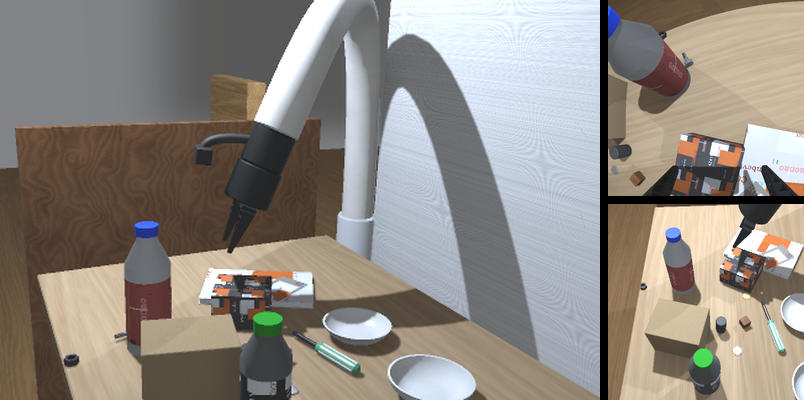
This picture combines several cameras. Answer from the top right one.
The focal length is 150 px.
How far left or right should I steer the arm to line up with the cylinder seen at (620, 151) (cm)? 16.4cm left
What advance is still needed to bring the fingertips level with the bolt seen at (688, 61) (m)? 0.145m
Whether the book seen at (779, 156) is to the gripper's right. yes
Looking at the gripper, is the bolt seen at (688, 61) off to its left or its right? left
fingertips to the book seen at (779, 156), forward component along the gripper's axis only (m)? 0.079m
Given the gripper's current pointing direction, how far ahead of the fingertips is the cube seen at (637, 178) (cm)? 7.4cm
